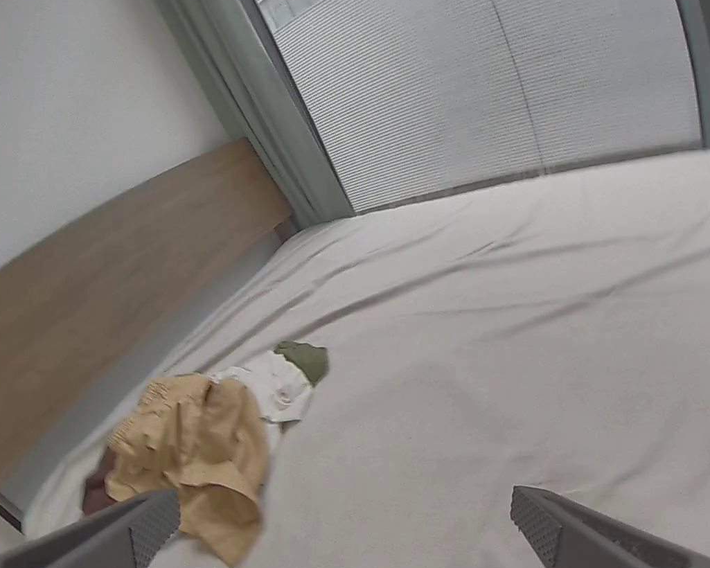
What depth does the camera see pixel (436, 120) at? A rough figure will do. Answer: approximately 1221 millimetres
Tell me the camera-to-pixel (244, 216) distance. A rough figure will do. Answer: approximately 1358 millimetres
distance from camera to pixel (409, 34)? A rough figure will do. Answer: approximately 1098 millimetres
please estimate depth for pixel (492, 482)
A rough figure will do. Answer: approximately 328 millimetres
